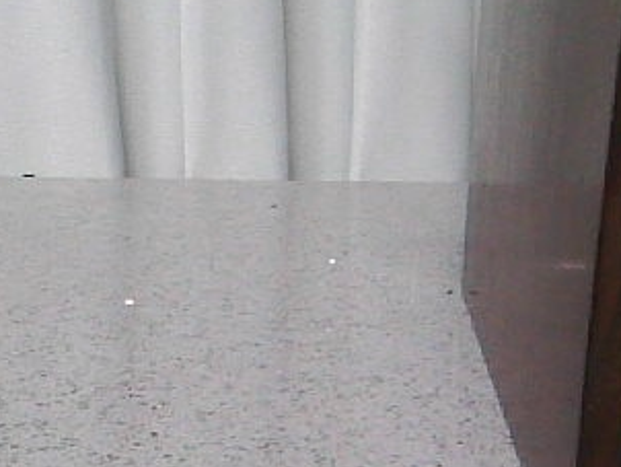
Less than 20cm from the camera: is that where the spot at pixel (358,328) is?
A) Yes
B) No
B
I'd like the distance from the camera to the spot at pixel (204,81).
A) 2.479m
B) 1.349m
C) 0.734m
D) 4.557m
C
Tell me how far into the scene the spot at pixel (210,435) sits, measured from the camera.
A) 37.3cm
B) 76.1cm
A
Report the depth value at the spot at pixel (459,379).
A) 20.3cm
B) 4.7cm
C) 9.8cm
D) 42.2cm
D
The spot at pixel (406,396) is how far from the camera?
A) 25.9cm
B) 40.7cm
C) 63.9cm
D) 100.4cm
B
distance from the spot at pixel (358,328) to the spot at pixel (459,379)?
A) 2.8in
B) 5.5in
A
